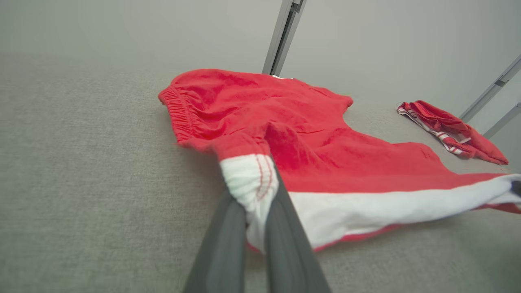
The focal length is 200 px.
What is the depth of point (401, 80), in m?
0.82
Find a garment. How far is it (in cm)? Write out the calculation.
Pixel: (464, 141)
Opposite edges: (444, 146), (463, 122)
Size in the image = √((463 − 444)² + (146 − 122)²) = 31 px
Real size ≈ 5.8 cm
Depth = focal length × real size ÷ size in the image = 200 × 5.8 ÷ 31 = 37.4 cm
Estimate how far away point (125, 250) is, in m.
0.12
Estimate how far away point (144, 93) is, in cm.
25.3
